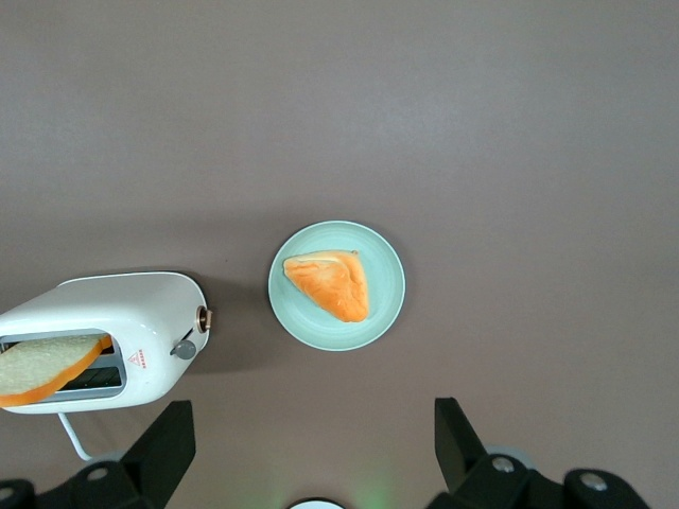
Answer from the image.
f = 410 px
From the toaster button near [185, 347] to the spot at [241, 206] it is 21.9 centimeters.
The distance separating the spot at [378, 367] and the spot at [419, 99] is roughly 41.6 centimeters.
From where the picture was taken, the toaster button near [185, 347] is about 49.5 centimeters away.
